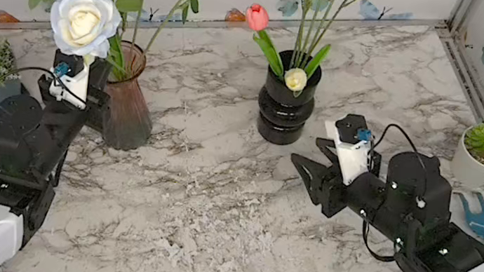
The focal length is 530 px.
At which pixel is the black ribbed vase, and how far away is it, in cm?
(288, 91), 78.8 cm
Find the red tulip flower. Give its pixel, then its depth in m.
(258, 17), 0.823 m
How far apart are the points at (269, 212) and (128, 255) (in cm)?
25.9
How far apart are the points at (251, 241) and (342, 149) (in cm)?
29.6
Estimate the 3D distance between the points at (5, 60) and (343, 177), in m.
0.643
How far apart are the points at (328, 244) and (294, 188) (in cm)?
11.3
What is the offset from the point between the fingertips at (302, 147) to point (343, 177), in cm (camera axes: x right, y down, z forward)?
3.2, 2.7, -9.9
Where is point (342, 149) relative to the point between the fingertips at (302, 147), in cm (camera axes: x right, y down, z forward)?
2.8, -1.2, -10.9
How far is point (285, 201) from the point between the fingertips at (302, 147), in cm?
18.8
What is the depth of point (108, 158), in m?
1.012
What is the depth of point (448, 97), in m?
1.103
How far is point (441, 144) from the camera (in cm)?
103.3
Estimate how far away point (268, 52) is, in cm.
89.6
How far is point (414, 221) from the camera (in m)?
0.619
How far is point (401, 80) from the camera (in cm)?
113.2
